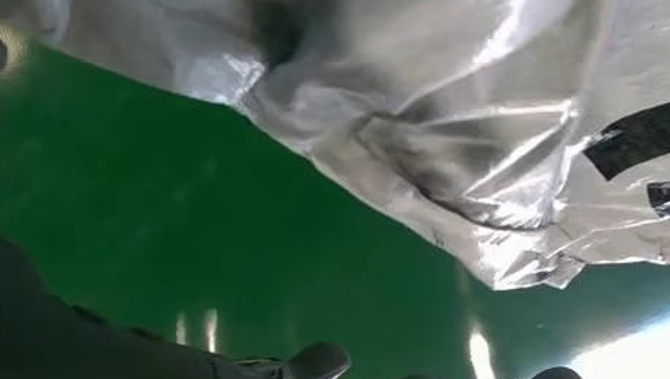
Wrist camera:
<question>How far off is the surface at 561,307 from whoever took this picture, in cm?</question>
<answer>53.1</answer>
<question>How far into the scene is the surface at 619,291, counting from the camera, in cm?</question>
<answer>51.1</answer>
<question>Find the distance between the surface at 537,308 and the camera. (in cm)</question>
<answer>53.1</answer>
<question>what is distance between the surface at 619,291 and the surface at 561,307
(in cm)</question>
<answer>5.2</answer>
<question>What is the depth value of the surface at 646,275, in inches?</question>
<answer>19.4</answer>
